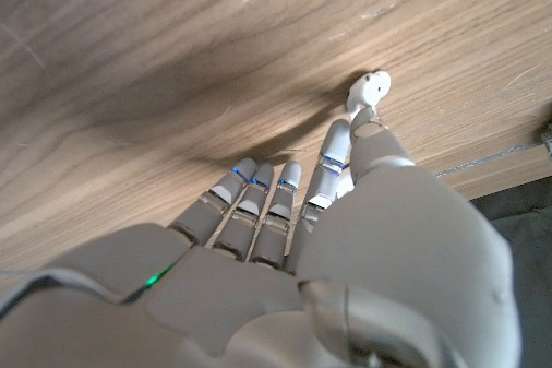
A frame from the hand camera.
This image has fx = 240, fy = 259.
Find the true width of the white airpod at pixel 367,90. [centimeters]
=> Best guess: 1.6 centimeters.
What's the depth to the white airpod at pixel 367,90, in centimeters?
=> 13.2 centimeters.
